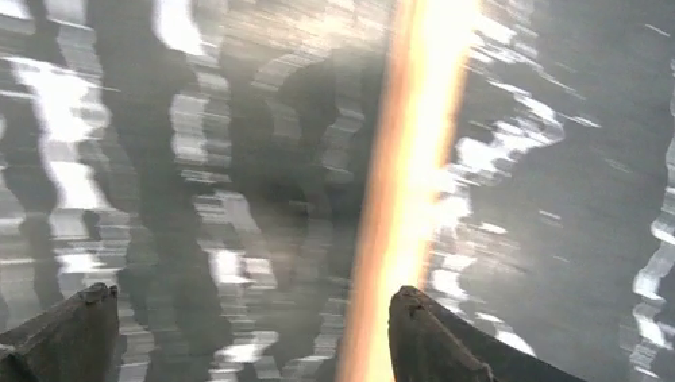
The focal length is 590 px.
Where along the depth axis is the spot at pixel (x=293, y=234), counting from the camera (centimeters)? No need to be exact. 24 centimeters
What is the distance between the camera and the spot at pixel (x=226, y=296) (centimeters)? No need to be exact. 25 centimeters
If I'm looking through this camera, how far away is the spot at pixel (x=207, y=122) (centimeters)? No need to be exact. 23 centimeters
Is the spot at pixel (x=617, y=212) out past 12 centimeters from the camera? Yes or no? Yes
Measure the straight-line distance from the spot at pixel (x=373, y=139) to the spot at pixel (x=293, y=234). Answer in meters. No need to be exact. 0.05 meters
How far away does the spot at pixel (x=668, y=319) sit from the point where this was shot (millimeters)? 250 millimeters
